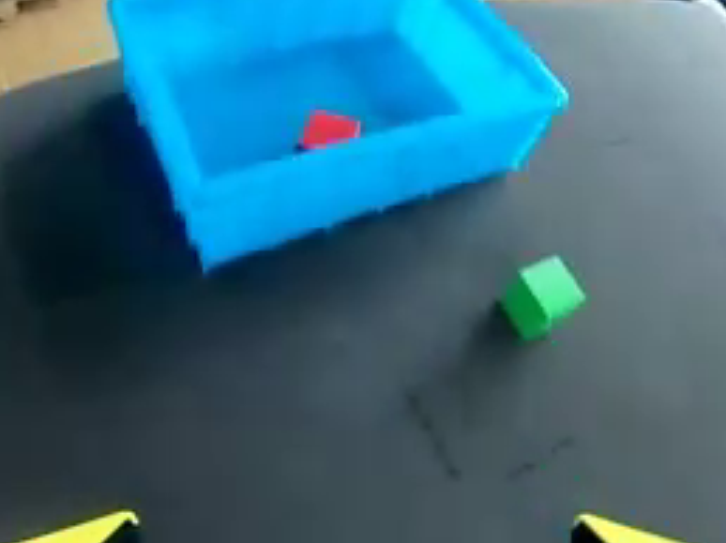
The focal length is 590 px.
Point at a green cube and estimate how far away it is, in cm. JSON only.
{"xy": [544, 296], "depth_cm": 29.5}
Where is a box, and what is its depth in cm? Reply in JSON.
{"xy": [327, 201], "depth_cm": 29.7}
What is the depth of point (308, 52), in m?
0.388
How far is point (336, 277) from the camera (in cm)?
31.4
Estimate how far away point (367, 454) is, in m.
0.272
